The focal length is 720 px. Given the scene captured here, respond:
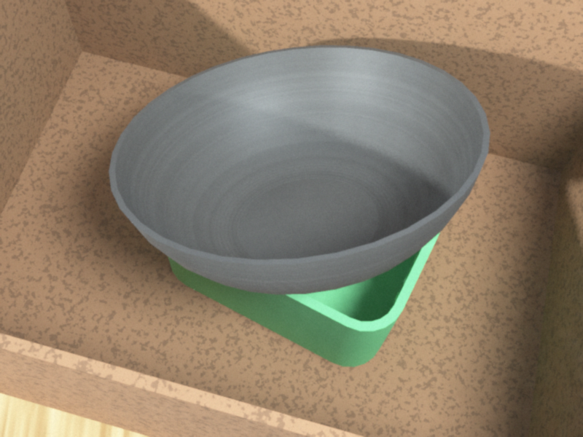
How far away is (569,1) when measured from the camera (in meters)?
0.380

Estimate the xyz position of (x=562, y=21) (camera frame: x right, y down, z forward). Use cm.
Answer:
(14.9, -10.8, 39.3)

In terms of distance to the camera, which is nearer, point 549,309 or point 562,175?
point 549,309

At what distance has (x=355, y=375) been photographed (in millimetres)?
450

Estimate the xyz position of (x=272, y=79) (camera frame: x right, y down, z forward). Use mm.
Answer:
(-12, -85, 433)

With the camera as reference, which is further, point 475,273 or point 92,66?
point 92,66

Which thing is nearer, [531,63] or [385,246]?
[385,246]

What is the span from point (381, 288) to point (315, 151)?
0.339 ft

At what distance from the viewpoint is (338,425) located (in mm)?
437

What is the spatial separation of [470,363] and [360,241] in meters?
0.137

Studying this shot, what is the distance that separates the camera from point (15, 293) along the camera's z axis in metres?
0.464

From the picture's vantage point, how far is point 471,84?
460 mm

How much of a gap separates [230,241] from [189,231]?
2.3cm

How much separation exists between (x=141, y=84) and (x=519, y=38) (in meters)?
0.274

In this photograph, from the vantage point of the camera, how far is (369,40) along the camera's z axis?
1.473ft

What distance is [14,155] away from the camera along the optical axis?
48.4 cm

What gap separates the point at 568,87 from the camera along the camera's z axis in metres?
0.438
